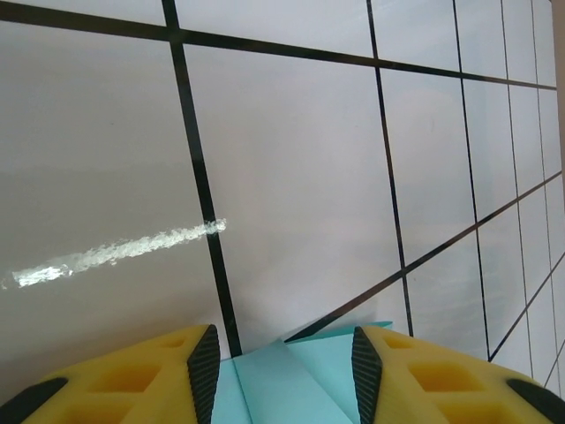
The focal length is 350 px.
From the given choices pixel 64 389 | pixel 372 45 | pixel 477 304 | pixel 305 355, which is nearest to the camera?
pixel 64 389

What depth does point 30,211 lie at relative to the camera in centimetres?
7.3

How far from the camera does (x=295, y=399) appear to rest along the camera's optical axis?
0.402 feet

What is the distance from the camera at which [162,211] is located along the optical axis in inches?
3.61

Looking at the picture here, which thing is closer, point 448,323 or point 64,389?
point 64,389

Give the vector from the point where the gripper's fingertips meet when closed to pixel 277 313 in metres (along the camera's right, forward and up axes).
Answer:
(-0.002, 0.023, 0.001)

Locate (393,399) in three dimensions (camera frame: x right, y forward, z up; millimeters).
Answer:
(20, 63, -34)

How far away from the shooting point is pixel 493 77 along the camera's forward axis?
26.8cm

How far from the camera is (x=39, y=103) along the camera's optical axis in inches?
2.91

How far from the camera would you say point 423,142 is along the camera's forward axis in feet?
0.62

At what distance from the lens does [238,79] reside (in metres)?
0.11

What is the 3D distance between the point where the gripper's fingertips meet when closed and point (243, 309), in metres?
0.02

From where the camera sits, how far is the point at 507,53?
0.29 m

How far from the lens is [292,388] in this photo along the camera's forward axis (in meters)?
0.12

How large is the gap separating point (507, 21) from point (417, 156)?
20.9 cm

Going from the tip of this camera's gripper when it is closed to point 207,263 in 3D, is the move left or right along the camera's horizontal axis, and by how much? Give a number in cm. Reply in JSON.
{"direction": "left", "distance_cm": 2.3}

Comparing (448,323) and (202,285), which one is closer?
(202,285)

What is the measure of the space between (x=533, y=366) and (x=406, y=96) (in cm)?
30.7

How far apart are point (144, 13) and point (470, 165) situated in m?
0.22

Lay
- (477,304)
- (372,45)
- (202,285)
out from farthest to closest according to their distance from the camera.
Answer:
(477,304)
(372,45)
(202,285)

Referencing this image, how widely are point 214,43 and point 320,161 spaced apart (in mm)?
55

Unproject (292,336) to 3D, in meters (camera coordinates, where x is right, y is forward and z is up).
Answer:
(0.004, 0.122, -0.043)

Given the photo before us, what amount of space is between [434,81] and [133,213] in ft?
0.60

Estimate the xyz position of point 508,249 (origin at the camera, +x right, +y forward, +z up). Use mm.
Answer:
(185, 281, -29)

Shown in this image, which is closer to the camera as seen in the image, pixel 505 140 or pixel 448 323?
pixel 448 323

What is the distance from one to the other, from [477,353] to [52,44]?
0.904ft

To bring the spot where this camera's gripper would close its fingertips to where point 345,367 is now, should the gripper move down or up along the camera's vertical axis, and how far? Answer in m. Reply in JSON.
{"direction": "down", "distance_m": 0.028}
